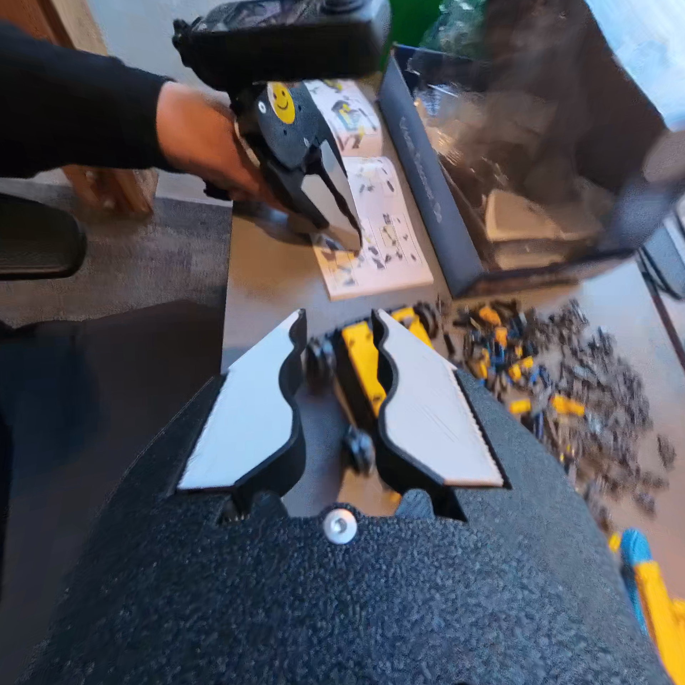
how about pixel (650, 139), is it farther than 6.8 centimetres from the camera Yep.
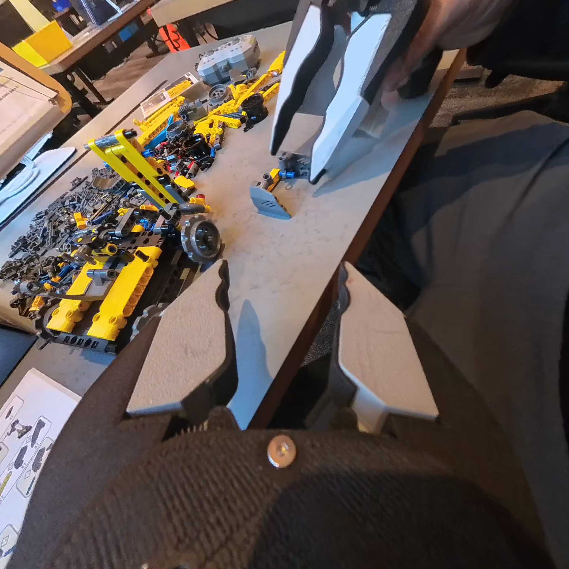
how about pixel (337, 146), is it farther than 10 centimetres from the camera Yep.
